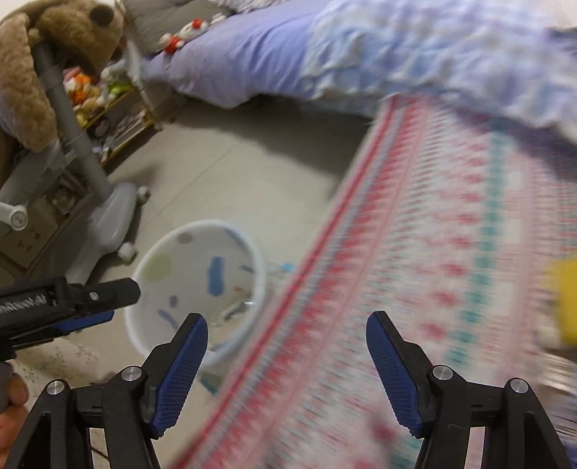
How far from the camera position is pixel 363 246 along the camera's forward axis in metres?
0.25

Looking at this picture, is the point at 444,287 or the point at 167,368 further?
the point at 444,287

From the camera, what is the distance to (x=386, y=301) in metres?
0.21

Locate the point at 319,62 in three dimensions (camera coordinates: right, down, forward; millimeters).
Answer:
(52, -286, 362)

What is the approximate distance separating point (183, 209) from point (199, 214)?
97 millimetres

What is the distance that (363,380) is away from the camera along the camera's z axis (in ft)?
0.60

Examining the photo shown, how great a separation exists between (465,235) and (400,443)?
0.20 metres

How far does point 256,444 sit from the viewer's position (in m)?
0.18

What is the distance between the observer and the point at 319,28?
34.7 cm

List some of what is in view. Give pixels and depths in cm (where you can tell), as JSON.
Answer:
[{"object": "lilac sheet", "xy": [234, 55]}, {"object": "grey wheeled stand", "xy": [113, 219], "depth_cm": 82.5}, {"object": "tiled floor", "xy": [225, 173], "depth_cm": 91.1}, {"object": "toy shelf", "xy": [107, 104]}, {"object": "brown plush bear", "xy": [16, 74]}]

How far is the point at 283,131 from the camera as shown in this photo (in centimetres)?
94.1

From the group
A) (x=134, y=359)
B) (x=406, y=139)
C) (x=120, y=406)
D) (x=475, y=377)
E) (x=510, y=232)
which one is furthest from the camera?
(x=134, y=359)

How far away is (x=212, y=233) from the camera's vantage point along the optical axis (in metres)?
0.33

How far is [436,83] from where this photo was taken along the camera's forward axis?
25.3cm

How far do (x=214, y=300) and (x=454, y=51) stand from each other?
1.746 ft

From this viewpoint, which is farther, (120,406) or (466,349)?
(466,349)

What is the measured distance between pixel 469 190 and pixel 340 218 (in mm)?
156

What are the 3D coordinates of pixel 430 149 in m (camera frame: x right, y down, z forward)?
(0.179, -0.107, 0.281)
